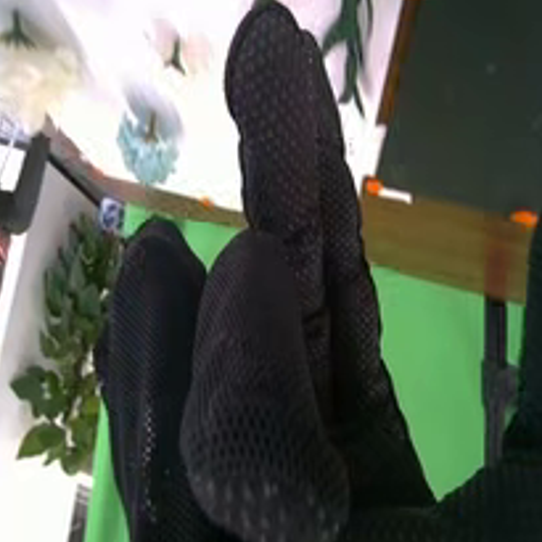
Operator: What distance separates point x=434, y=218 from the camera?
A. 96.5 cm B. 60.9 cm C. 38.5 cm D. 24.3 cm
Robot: D
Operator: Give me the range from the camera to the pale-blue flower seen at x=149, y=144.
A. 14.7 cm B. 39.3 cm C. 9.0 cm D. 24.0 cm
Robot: D
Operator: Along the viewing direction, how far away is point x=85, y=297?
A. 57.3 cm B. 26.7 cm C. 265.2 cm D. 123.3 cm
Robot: C
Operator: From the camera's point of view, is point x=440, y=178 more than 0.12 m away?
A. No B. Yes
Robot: B
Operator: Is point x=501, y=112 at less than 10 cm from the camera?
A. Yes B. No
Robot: B
